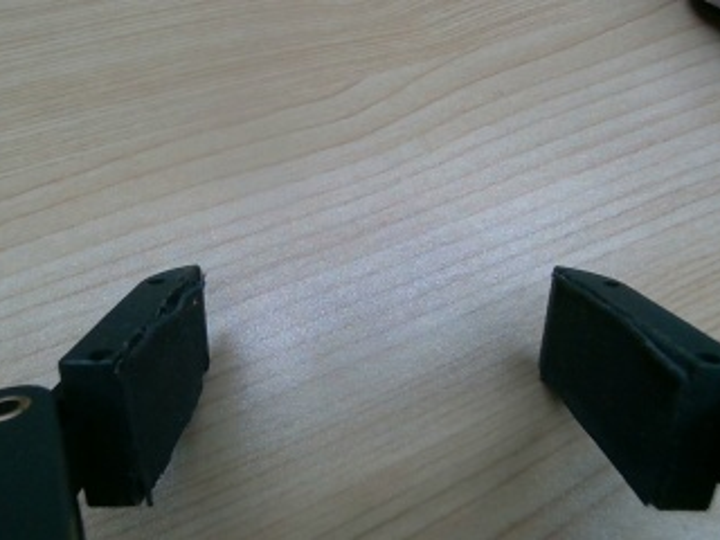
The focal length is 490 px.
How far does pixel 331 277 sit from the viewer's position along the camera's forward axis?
11.3 cm

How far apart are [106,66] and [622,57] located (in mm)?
161

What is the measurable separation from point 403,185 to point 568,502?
79 millimetres

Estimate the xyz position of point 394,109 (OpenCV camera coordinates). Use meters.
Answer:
(0.010, -0.046, 0.141)

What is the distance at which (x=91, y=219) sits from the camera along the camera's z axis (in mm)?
117

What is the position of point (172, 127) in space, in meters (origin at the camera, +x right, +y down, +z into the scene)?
(-0.053, -0.040, 0.133)

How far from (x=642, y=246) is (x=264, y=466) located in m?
0.102

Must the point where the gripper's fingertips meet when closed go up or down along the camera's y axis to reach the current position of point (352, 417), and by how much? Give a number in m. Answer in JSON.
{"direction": "down", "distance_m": 0.023}

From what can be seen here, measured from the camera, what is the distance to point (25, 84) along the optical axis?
0.138 m

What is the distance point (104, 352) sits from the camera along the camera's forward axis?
61 mm

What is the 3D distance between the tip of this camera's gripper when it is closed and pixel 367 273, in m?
0.006

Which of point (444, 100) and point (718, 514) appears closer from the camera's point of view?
point (718, 514)

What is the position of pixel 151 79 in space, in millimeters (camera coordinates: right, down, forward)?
(-63, -57, 142)

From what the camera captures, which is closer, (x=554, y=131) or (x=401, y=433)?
(x=401, y=433)

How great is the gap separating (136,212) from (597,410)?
0.353 ft

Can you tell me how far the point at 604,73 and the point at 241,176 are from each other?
0.115m

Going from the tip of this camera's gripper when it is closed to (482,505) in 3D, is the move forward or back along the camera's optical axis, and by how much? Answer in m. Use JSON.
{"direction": "back", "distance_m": 0.021}

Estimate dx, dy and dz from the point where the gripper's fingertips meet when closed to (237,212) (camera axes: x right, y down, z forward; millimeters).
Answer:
(-33, -21, 7)

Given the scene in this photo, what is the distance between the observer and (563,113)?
144 millimetres

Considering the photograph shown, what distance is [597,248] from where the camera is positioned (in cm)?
12.2

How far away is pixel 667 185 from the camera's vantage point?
5.25 inches

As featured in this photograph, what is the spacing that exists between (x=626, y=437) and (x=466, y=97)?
4.10 inches

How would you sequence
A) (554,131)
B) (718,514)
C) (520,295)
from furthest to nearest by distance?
(554,131) → (520,295) → (718,514)

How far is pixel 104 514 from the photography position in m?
0.081

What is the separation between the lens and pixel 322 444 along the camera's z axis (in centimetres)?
9.5

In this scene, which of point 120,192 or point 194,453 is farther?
point 120,192

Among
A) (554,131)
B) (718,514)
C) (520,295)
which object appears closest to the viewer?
(718,514)
